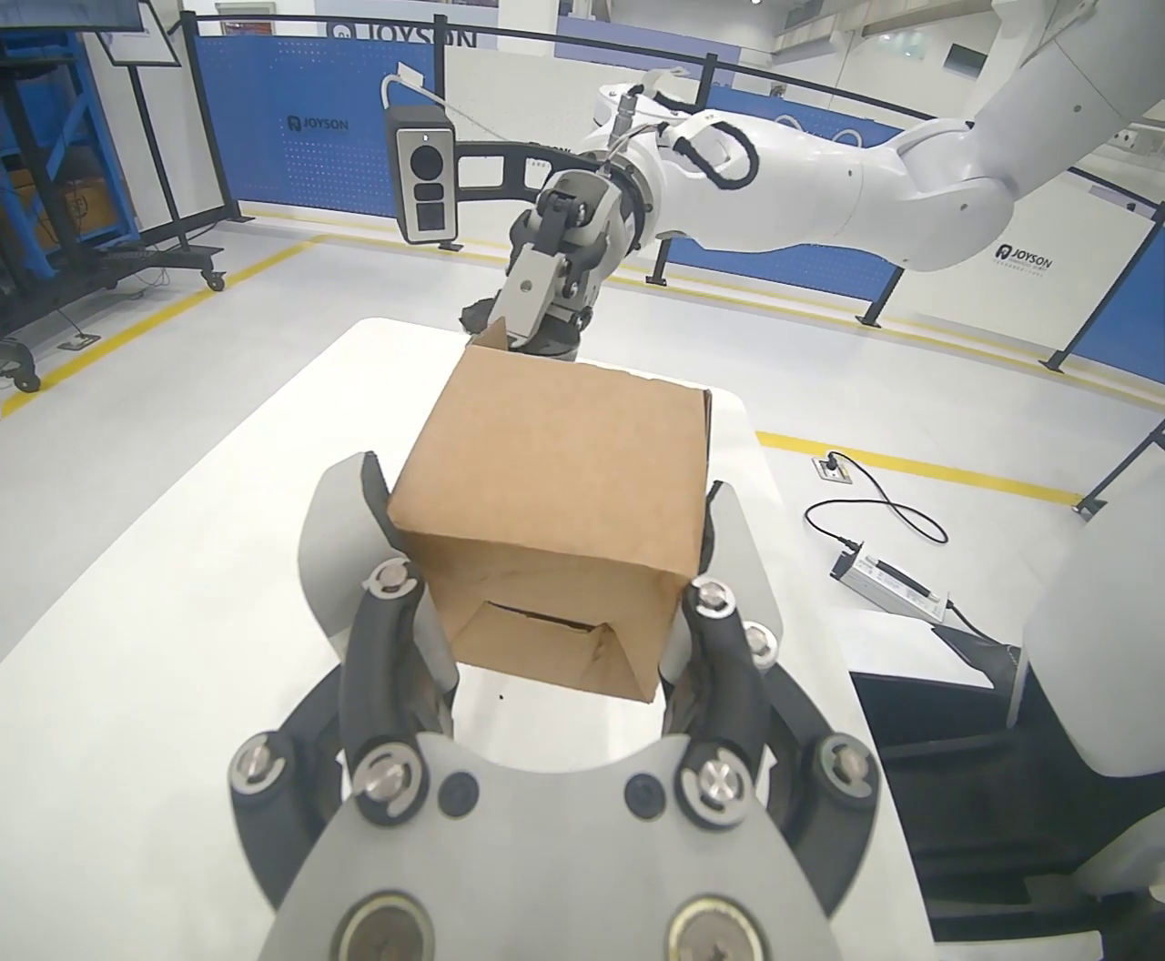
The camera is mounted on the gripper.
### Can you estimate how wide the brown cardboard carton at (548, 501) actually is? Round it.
Approx. 8 centimeters.

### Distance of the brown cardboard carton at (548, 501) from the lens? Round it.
Approx. 11 centimeters.

